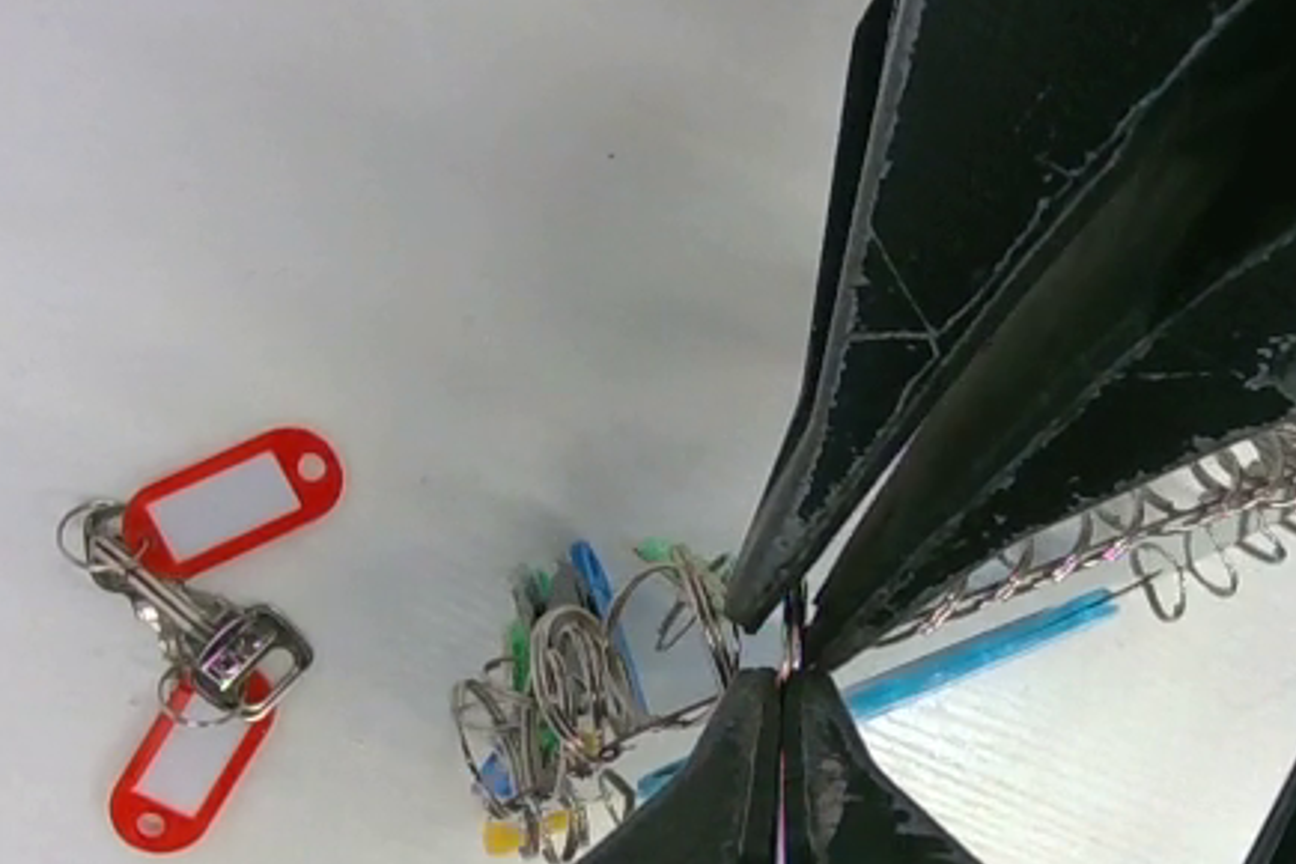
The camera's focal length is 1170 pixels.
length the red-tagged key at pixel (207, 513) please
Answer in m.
~0.048 m
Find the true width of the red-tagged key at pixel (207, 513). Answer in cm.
~2.1 cm
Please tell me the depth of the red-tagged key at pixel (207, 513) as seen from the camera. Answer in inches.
~10.0 in
